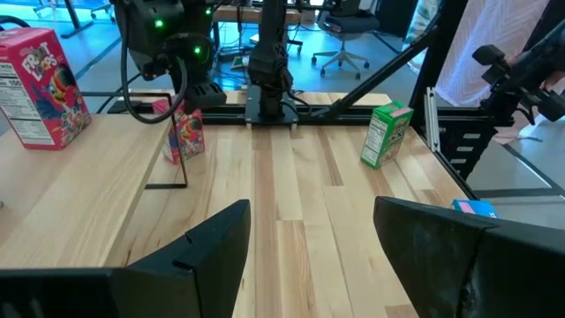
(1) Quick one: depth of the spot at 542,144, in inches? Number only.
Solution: 104.7
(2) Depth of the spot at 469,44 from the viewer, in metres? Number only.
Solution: 3.040
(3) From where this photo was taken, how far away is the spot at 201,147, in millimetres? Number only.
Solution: 587
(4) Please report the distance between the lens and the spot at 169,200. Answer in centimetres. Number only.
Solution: 49.1
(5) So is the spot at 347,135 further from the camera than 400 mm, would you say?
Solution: Yep.
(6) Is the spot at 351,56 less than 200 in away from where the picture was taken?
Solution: Yep.
